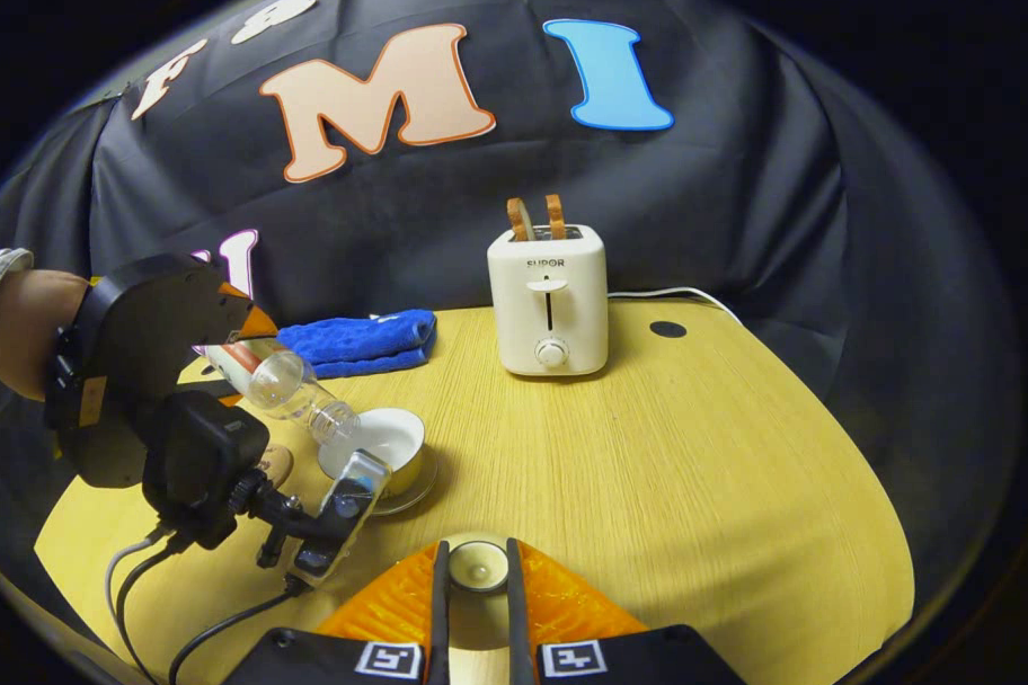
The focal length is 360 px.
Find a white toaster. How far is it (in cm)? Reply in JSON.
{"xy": [547, 273], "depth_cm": 33.2}
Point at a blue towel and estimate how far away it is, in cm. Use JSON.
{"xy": [351, 346], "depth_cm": 50.1}
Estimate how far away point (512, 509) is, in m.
0.26
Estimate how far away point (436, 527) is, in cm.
25.6
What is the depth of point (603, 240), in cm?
51.8
